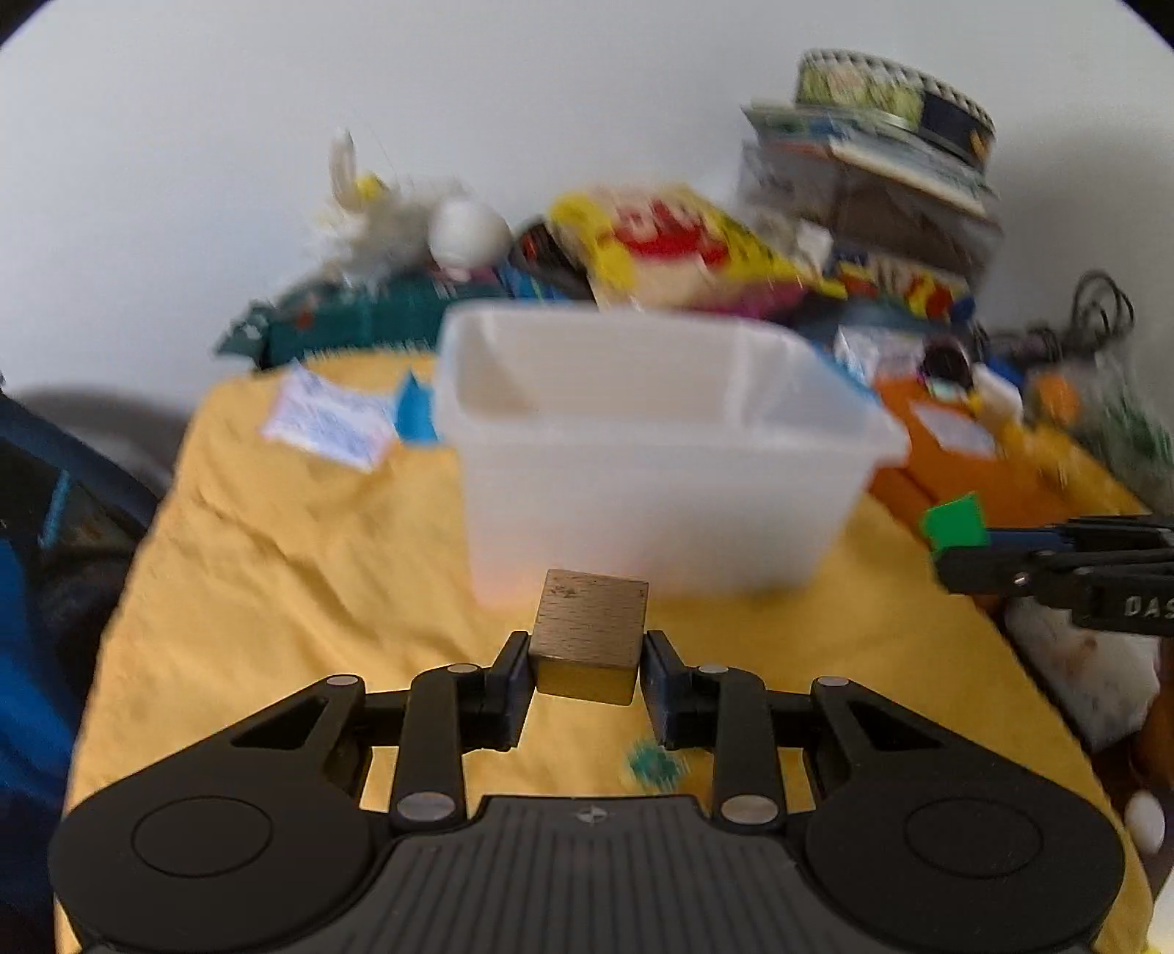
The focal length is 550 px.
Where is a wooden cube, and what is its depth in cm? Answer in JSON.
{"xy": [588, 637], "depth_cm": 14.0}
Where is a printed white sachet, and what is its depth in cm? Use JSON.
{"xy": [326, 426], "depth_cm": 41.9}
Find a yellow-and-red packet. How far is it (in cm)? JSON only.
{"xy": [660, 250], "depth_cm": 48.8}
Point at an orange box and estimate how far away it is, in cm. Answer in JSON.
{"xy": [976, 470], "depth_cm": 37.9}
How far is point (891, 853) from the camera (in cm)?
4.7
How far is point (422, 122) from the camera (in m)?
0.53
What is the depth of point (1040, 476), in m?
0.39
